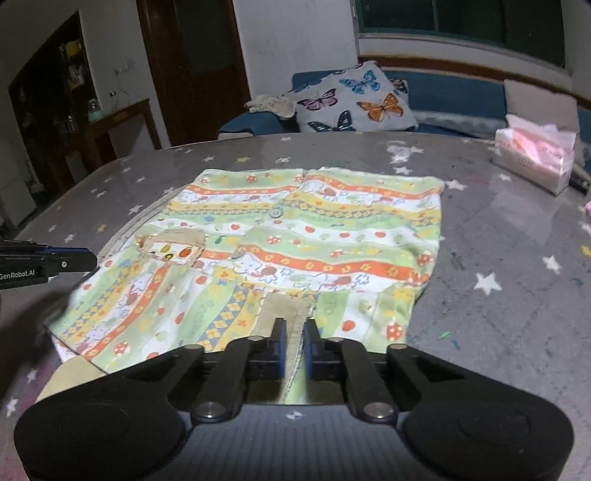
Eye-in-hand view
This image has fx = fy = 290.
At what distance from the camera does point column 391, row 126 appear in centimetres?
Depth: 130.8 cm.

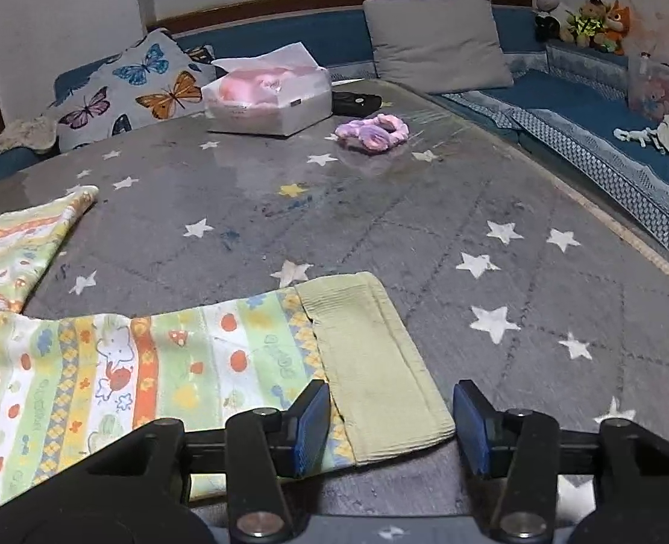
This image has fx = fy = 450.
At what distance from the camera does point column 167, row 146 appear in centimetres?
Depth: 46.3 cm.

